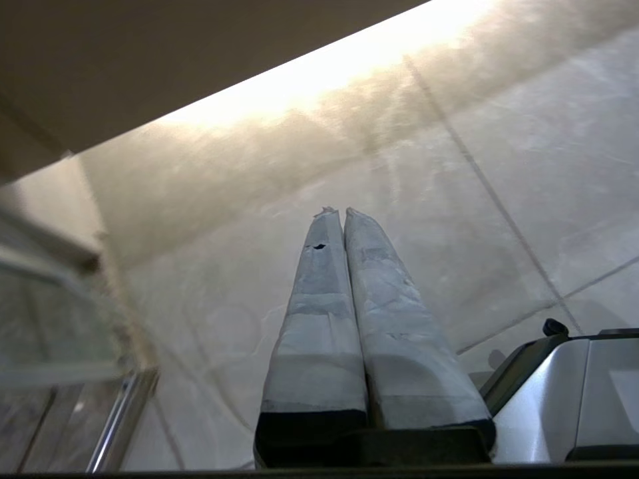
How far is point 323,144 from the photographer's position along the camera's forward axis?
25.14 inches

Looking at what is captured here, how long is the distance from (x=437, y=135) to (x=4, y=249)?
1.852 ft

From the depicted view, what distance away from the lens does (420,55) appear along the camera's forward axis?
0.681m

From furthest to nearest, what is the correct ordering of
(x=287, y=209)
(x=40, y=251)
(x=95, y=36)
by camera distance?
(x=287, y=209) → (x=40, y=251) → (x=95, y=36)

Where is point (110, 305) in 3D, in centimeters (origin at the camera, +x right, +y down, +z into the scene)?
(-27.3, 8.5, 53.7)

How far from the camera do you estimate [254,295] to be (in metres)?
0.579

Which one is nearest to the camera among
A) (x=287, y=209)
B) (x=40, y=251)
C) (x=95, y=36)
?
(x=95, y=36)

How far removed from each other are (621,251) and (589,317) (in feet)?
0.360

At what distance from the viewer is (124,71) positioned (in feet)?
1.218

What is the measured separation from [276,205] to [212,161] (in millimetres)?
119

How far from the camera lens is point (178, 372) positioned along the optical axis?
55.0 centimetres

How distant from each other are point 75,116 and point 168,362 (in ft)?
1.072

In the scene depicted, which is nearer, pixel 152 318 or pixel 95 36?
pixel 95 36

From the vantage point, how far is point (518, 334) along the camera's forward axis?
579mm

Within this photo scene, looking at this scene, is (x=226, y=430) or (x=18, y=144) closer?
(x=18, y=144)

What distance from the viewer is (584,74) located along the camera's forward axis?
0.685 m

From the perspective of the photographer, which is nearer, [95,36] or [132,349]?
[95,36]

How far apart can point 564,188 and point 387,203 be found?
0.261m

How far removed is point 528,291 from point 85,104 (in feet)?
1.886

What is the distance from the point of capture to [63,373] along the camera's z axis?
1.290ft

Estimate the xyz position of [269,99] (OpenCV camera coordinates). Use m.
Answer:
(-0.082, -0.216, 0.657)

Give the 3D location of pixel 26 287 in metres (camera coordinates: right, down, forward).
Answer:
(-0.294, 0.048, 0.409)

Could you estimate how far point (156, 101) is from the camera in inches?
16.16
